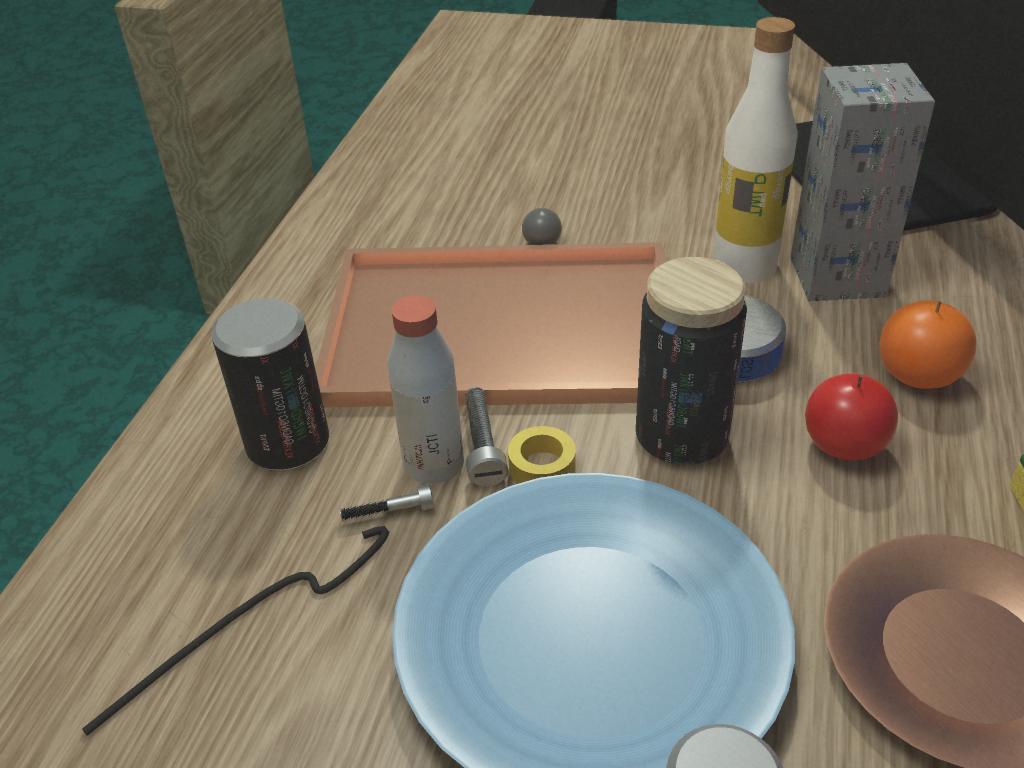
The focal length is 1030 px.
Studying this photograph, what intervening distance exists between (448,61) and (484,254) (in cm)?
46.5

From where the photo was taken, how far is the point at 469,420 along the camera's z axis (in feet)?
2.654

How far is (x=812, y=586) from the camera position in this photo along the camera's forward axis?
2.280ft

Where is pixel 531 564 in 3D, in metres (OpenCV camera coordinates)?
(0.013, 0.125, 0.713)

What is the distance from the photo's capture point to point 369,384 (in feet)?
2.834

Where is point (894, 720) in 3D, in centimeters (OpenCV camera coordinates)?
(22.4, 19.7, 60.4)

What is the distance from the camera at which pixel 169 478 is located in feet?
2.610

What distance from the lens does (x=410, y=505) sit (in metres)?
0.751

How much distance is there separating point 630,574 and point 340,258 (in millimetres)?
469

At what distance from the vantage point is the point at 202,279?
2.455 meters

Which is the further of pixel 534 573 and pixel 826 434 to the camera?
pixel 826 434

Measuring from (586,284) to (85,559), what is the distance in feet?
1.589

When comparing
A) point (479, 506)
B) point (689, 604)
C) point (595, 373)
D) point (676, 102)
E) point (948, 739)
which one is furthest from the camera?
point (676, 102)

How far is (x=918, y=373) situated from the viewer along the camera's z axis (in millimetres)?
804

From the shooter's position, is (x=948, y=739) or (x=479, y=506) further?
(x=479, y=506)

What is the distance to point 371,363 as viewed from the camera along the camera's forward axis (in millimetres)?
884

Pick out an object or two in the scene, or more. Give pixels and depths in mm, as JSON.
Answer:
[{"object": "monitor", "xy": [960, 80], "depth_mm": 915}, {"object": "bolt", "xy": [394, 504], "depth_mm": 749}]

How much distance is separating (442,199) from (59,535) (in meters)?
0.517
